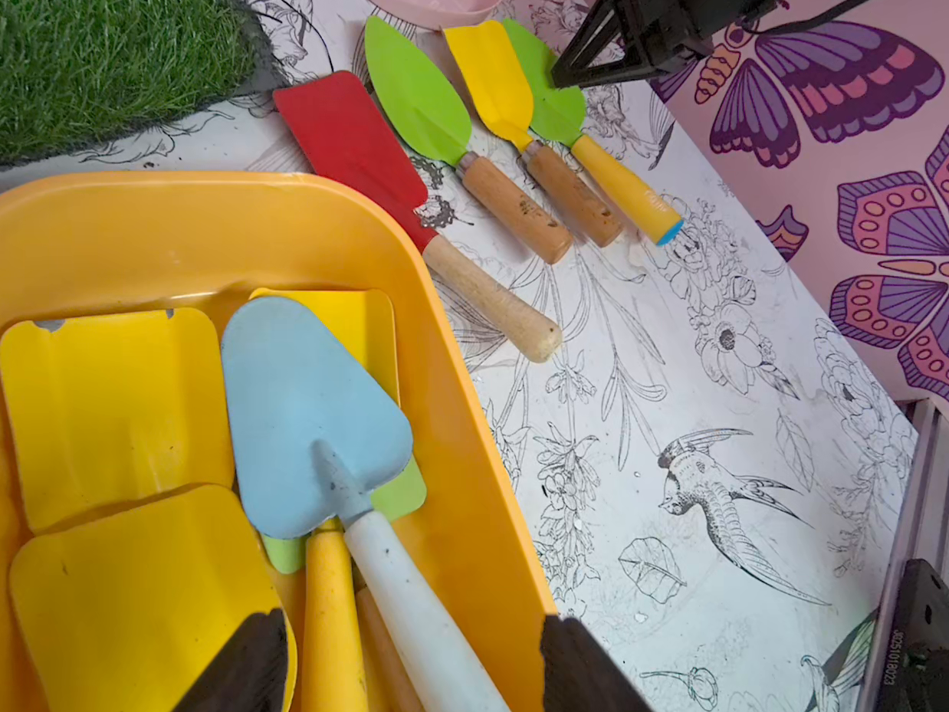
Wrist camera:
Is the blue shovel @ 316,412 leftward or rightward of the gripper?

left

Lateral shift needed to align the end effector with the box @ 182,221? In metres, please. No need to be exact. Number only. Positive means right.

-0.09

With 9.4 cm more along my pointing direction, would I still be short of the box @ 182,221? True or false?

true

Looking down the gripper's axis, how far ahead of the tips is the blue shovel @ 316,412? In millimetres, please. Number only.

116

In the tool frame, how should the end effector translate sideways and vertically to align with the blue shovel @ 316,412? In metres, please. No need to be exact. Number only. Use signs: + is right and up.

[-0.04, -0.03]

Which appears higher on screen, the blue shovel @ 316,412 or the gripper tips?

the blue shovel @ 316,412

